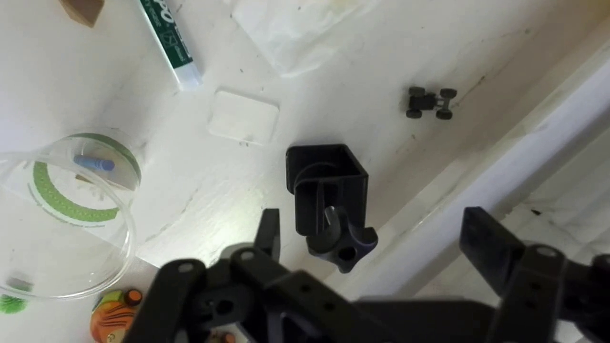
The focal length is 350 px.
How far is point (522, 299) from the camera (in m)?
0.09
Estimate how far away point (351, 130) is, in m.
0.30
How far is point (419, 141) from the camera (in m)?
0.32
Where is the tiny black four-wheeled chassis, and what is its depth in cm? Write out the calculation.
Location: (422, 102)
Endpoints: (408, 102), (449, 104)
Apparent size = √((449 − 408)² + (104 − 102)²) = 41 px
Real size ≈ 3.4 cm
Distance from the camera = focal length × real size ÷ apparent size = 350 × 3.4 ÷ 41 = 29.0 cm
